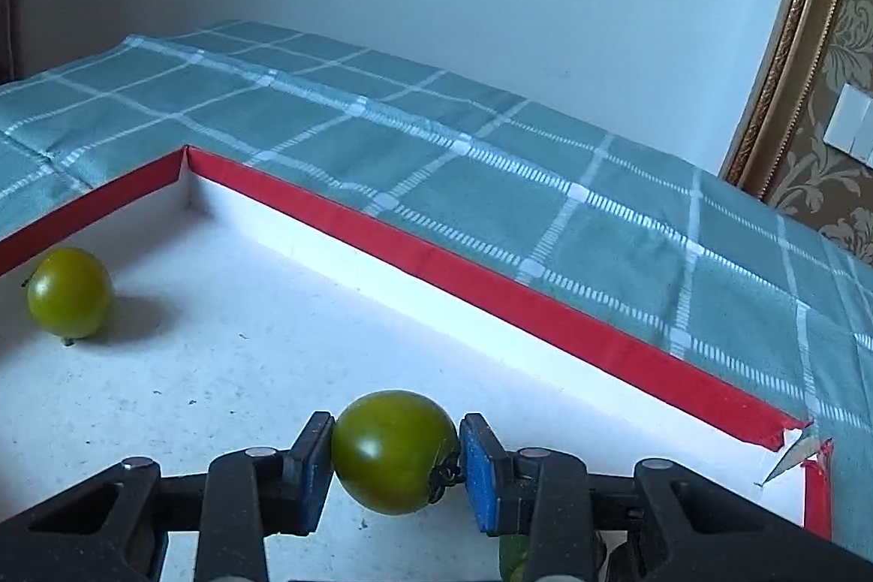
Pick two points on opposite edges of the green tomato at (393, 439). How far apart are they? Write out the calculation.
Physical span ~ 3.0 cm
Endpoints: (386, 390), (405, 514)
Apparent span = sqrt((405 - 386)**2 + (514 - 390)**2) = 125 px
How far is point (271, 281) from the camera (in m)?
0.241
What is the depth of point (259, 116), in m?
0.391
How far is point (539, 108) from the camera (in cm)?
51.0
